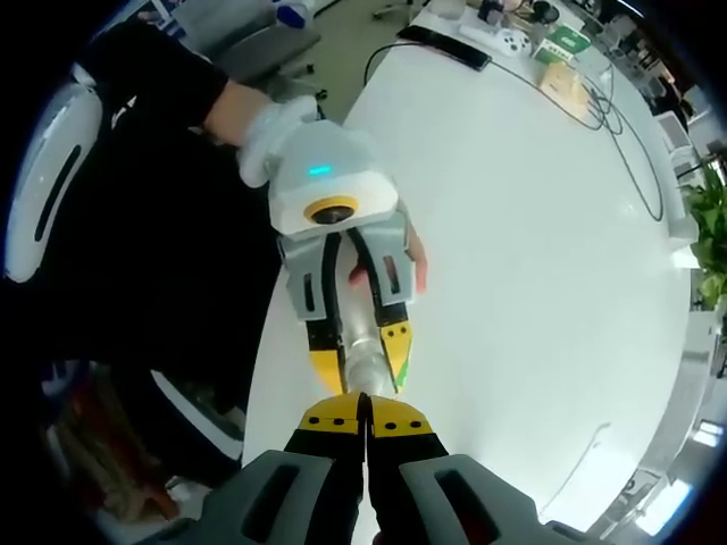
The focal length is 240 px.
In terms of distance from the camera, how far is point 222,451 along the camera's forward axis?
0.26 m

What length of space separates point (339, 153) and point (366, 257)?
80mm

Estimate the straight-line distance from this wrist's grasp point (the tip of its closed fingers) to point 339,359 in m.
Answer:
0.05

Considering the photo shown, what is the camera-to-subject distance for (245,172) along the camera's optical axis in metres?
0.11

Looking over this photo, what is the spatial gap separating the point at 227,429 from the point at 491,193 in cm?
47.6

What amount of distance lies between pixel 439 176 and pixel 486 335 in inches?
6.98

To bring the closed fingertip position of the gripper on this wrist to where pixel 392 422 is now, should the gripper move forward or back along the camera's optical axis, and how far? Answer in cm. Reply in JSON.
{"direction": "back", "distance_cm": 5.1}

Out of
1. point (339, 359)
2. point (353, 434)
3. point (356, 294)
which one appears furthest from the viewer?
point (356, 294)

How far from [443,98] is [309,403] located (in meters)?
0.40

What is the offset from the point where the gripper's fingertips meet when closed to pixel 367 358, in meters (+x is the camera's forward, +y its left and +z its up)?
(0.037, 0.016, 0.001)

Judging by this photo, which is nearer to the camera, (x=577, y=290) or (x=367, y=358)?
(x=367, y=358)

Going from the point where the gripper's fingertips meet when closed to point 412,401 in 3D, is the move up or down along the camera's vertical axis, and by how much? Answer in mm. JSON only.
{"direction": "down", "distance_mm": 69}

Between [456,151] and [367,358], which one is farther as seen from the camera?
[456,151]

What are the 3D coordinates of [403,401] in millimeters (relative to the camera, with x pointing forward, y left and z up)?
(225, -31, -124)

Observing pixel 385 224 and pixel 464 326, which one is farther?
pixel 464 326

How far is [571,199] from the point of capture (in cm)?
24.3

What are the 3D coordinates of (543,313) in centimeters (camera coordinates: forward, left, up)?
(23.4, -20.1, -3.9)

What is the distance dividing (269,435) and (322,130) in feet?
0.97

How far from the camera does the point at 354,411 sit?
0.08 m

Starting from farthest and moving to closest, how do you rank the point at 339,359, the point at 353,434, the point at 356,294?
1. the point at 356,294
2. the point at 339,359
3. the point at 353,434

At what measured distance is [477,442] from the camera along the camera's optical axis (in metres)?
0.22

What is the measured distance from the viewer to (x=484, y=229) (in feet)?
0.77

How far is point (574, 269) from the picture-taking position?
0.780 feet

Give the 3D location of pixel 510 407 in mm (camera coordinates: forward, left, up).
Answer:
(227, -164, -151)

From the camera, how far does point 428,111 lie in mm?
241

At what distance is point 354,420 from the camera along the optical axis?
0.08 meters

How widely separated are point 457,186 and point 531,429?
12.77 inches
